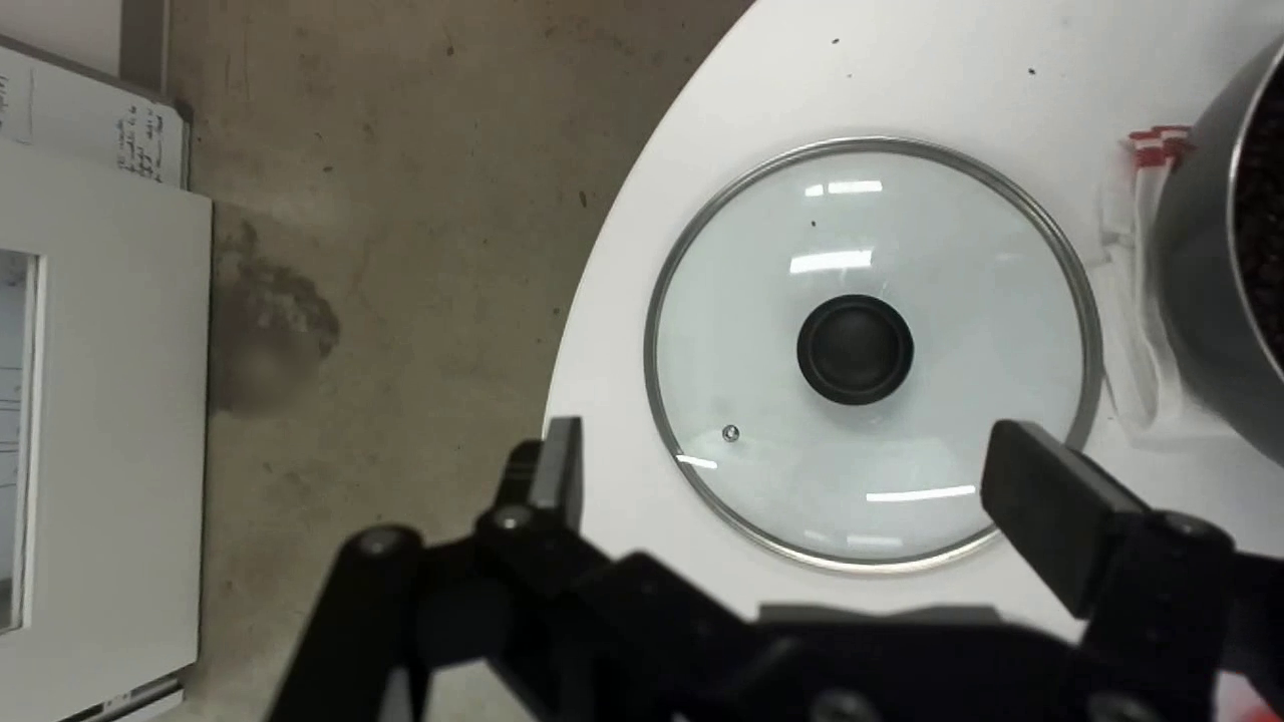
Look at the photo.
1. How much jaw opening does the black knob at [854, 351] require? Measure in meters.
0.059
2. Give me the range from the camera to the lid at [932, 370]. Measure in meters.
0.419
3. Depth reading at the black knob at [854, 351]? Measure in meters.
0.383
